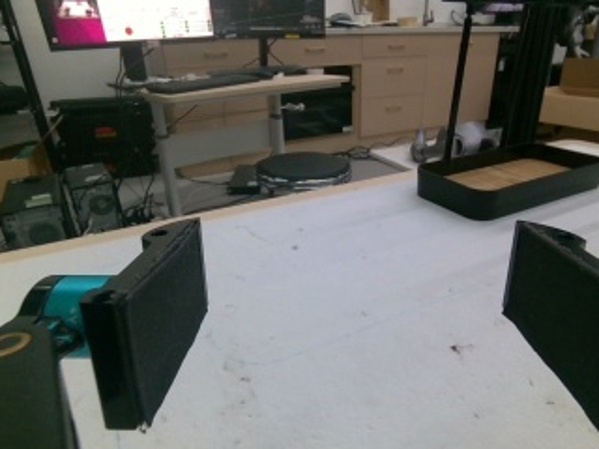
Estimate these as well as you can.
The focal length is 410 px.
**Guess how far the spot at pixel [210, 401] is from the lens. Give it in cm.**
20.7

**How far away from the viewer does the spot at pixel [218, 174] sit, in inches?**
82.0

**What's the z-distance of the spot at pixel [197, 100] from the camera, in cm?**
141.1

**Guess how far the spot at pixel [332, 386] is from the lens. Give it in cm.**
21.3

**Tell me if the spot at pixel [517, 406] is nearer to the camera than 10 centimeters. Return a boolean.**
false

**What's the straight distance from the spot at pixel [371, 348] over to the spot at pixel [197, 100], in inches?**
52.6

